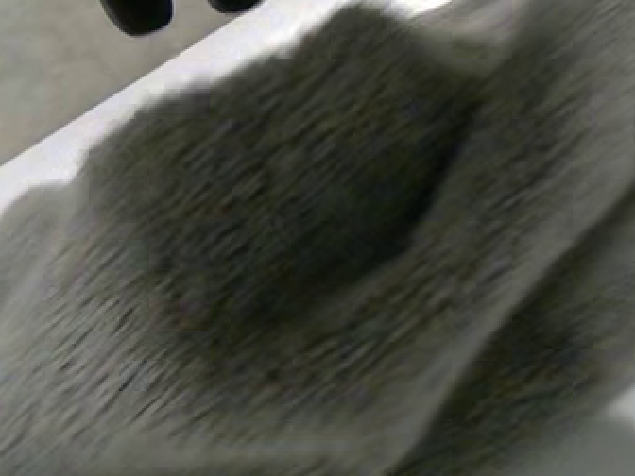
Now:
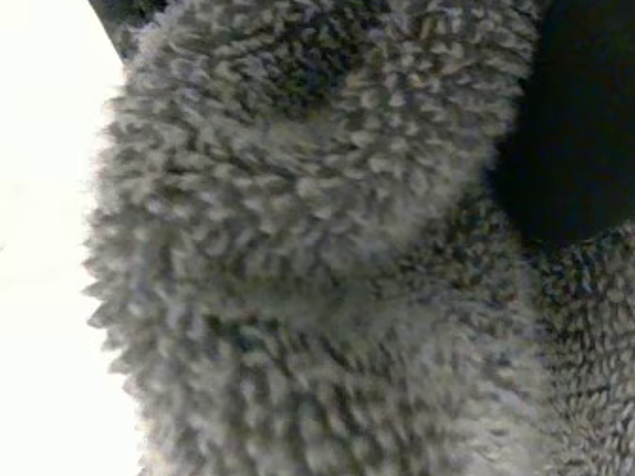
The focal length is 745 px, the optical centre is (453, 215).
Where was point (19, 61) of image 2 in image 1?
out of view
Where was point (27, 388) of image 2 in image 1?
out of view
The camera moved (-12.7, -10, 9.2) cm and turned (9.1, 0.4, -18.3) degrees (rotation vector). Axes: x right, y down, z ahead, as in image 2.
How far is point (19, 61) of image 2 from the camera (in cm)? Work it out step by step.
In image 1: out of view, so can't triangulate
Estimated depth ~ 49.4 cm
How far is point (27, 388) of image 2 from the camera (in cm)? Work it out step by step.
In image 1: out of view, so can't triangulate
Estimated depth ~ 40.2 cm
